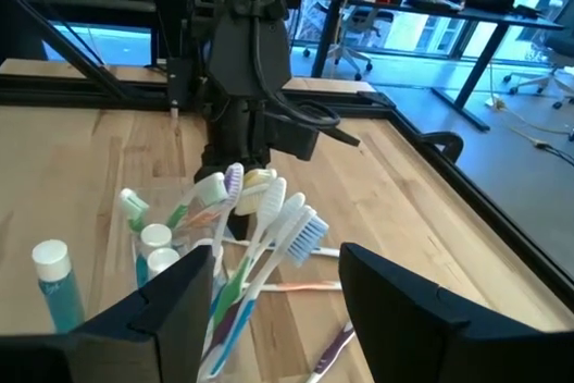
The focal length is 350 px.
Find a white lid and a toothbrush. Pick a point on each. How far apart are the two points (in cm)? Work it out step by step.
White lid: pixel (49, 254), depth ≈ 23.9 cm
Toothbrush: pixel (329, 355), depth ≈ 30.4 cm
Offset across the image ≈ 22.9 cm
Depth offset = 30.4 - 23.9 = 6.5 cm
Straight-line distance = √(offset across the image² + depth offset²) = √(22.9² + 6.5²) = 23.8 cm
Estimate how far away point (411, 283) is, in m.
0.076
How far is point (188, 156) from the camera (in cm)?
50.5
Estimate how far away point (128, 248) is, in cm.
36.5
